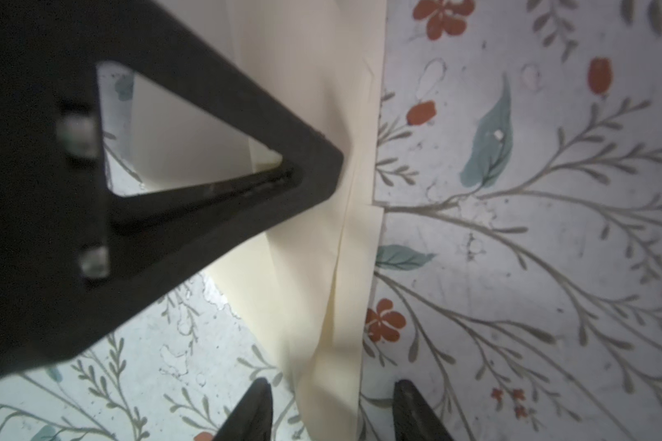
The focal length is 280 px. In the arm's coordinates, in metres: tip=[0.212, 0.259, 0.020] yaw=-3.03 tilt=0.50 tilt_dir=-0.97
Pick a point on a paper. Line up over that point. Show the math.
Paper: pixel (326, 297)
Spot straight below the gripper: (336, 383)
Error right in the picture: about -0.003 m
Error up in the picture: about 0.029 m
Picture right, in the arm's axes = (cos(yaw), sin(yaw)) = (cos(-3.03), sin(-3.03)) = (-0.994, -0.111)
Picture up, in the arm's axes = (-sin(yaw), cos(yaw)) = (0.111, -0.994)
Move = error right * picture right + error up * picture up = -0.003 * (-0.994, -0.111) + 0.029 * (0.111, -0.994) = (0.006, -0.028) m
Goal = tip + move = (0.212, 0.259) + (0.006, -0.028) = (0.218, 0.231) m
Distance to move = sqrt(0.006^2 + (-0.028)^2) = 0.029 m
Lined up to begin with (within 0.02 m)? 0.029 >= 0.02, so no
